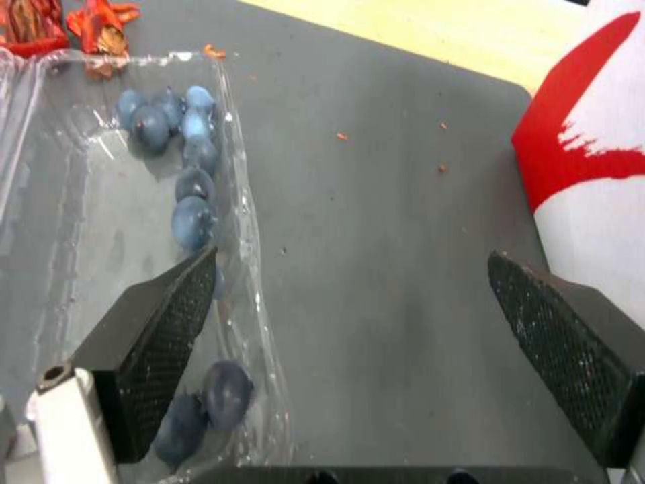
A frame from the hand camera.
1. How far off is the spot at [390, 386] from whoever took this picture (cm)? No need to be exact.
15 cm
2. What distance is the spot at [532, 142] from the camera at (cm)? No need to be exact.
23 cm
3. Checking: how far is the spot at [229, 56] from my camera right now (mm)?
269 mm
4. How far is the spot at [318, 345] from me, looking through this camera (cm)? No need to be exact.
16 cm
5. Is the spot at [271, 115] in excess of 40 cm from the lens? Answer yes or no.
no
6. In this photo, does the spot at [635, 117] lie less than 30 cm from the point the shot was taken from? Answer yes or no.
yes
